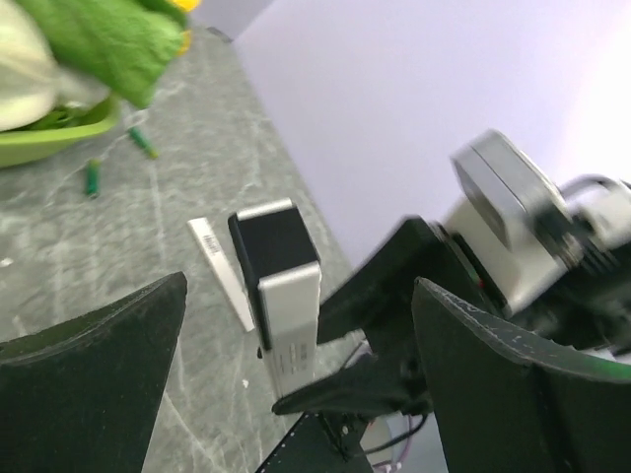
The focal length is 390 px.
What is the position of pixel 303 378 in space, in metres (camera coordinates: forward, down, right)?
(0.201, 0.073, -0.006)

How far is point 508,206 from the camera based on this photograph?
15.3 centimetres

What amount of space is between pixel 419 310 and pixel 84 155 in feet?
1.26

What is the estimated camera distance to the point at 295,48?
32.79 inches

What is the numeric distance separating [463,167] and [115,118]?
299 mm

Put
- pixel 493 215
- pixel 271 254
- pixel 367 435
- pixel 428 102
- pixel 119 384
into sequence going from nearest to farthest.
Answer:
pixel 119 384
pixel 271 254
pixel 493 215
pixel 367 435
pixel 428 102

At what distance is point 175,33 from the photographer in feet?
0.93

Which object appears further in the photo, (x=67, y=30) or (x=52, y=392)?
(x=67, y=30)

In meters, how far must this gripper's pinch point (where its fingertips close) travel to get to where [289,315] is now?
0.01

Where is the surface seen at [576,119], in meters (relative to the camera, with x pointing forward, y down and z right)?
(0.642, -0.201, 0.441)

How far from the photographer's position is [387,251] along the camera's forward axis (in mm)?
215

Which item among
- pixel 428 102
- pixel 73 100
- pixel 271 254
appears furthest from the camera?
pixel 428 102

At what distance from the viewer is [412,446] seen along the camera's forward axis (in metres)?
0.64

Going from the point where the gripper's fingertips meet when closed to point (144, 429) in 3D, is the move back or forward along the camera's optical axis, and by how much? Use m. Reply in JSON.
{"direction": "back", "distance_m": 0.035}

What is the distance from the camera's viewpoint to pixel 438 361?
117mm

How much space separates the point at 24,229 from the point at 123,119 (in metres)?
0.21

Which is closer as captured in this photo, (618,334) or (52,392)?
(52,392)

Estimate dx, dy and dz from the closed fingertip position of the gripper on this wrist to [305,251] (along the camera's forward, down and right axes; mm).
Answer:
(-26, -14, 3)

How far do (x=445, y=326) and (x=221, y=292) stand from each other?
37.3 cm

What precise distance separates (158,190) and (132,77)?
18.7 cm

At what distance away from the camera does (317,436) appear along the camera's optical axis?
18.10 inches

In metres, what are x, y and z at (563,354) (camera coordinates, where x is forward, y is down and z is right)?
(0.079, 0.024, 0.051)

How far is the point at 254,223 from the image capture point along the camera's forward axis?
5.00 inches

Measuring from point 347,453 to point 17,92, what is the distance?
19.21 inches

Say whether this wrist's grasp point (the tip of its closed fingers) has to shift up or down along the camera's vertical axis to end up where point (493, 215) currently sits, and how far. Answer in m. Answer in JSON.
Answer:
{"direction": "up", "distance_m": 0.028}

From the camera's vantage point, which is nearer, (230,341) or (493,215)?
(493,215)

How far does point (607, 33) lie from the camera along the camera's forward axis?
0.61 metres
